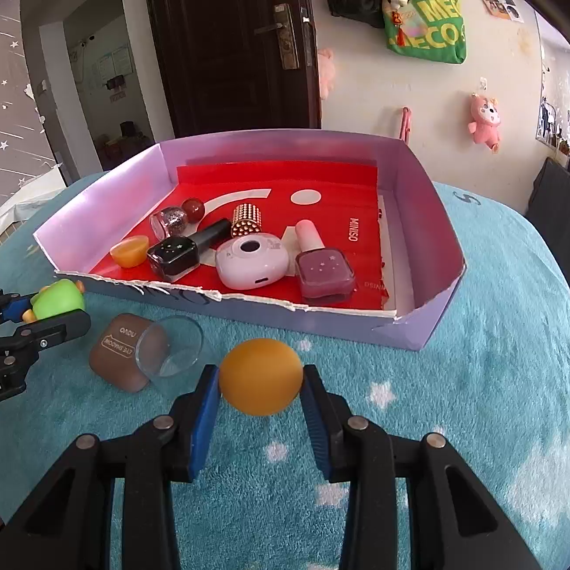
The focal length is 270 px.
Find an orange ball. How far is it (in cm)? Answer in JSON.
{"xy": [261, 371], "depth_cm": 10.8}
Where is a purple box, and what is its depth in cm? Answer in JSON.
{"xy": [425, 260], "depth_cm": 14.6}
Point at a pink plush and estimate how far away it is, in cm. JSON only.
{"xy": [325, 82], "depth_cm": 75.8}
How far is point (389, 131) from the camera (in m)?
0.862
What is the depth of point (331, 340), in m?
0.151
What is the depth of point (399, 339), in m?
0.129
